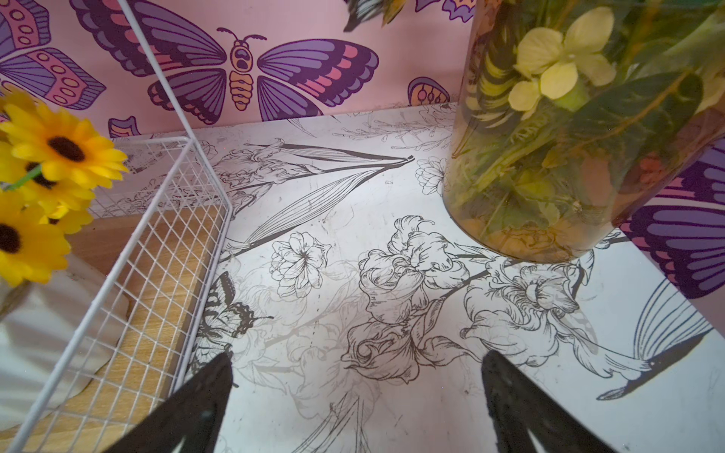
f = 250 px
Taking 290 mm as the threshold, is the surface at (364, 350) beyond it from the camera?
nope
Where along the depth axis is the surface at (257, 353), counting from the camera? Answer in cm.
Roughly 18.2 cm from the viewpoint.
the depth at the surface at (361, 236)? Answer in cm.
Close to 24.3 cm.
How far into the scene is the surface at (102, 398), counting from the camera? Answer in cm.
About 15.7 cm.
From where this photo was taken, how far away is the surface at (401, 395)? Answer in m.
Around 0.161 m.
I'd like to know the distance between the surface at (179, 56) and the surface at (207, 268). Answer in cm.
Around 30.9 cm.
